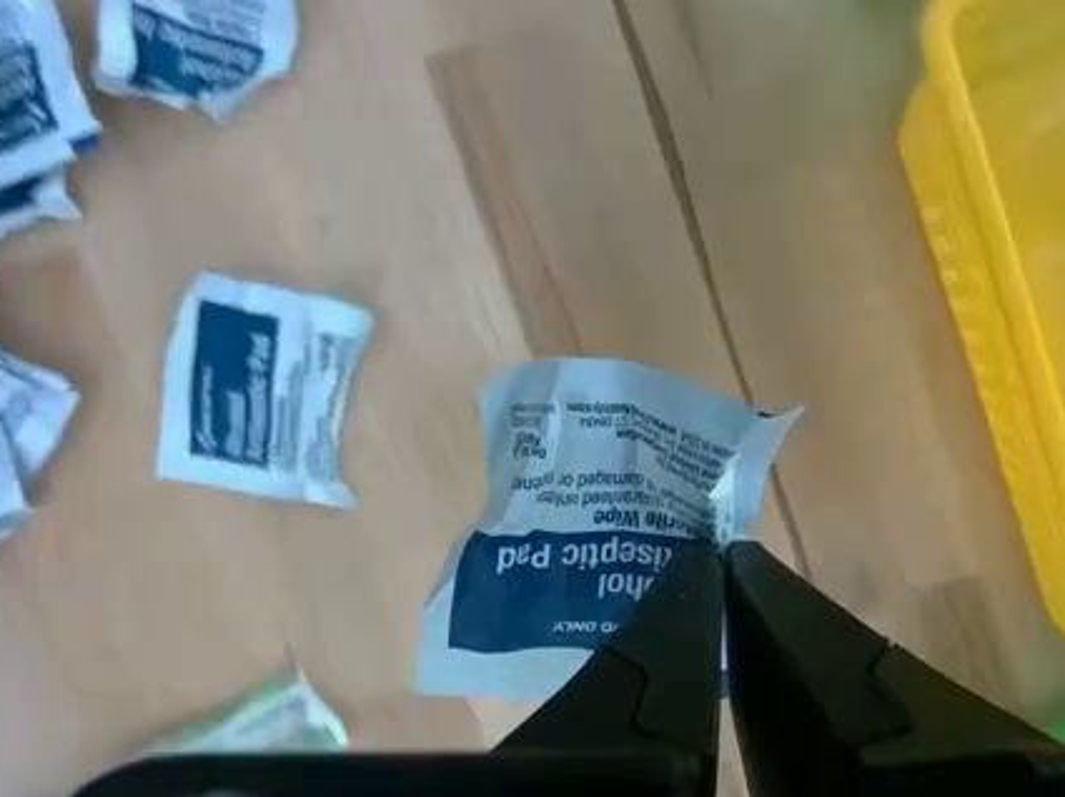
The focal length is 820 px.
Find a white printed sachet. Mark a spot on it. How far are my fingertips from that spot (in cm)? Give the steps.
Where the fingertips would meet: pixel (737, 592), depth: about 10.9 cm
White printed sachet: pixel (266, 347), depth: about 18.3 cm
Forward = object depth - fingertip depth = 18.3 - 10.9 = 7.4 cm
Right of the fingertips: about -9.8 cm
Down from the fingertips: about -4.2 cm
Straight-line distance = sqrt(forward^2 + right^2 + down^2) = sqrt(7.4^2 + (-9.8)^2 + (-4.2)^2) = 13.0 cm
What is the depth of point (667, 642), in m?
0.07
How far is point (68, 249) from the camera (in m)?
0.18
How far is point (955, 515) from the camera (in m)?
0.20
